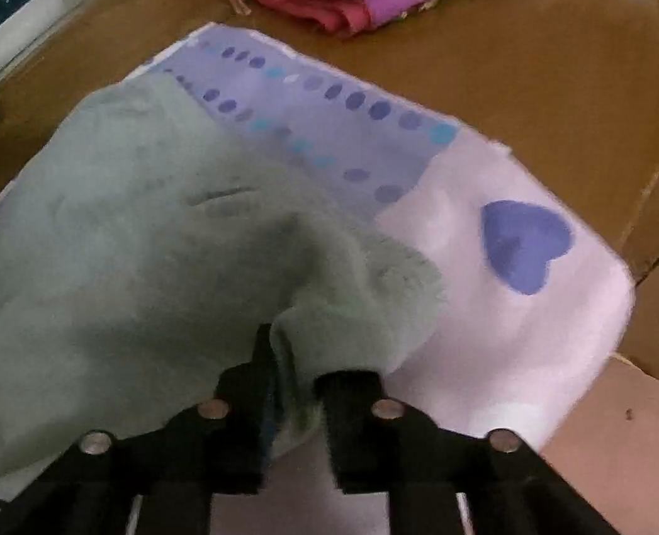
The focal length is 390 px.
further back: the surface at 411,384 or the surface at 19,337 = The surface at 19,337.
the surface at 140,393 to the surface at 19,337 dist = 8.2 cm.
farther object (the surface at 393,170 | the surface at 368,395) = The surface at 393,170.
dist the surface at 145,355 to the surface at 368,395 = 10.1 cm.
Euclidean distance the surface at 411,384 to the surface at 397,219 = 6.5 cm.
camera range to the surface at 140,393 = 13.3 cm.
